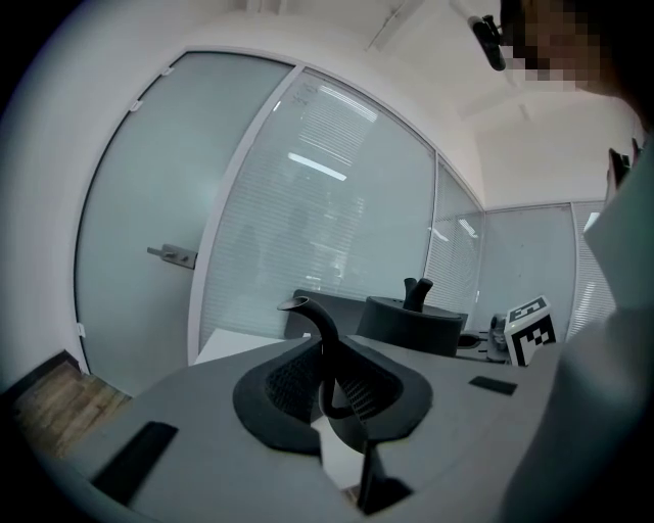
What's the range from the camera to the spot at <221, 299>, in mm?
555 millimetres
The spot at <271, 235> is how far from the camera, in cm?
62.0 centimetres
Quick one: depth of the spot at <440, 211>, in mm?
1053 millimetres
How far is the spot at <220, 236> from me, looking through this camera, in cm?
54.5 centimetres
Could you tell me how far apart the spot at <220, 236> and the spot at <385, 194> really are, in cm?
86.7 centimetres
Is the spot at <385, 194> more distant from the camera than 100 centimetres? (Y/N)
N
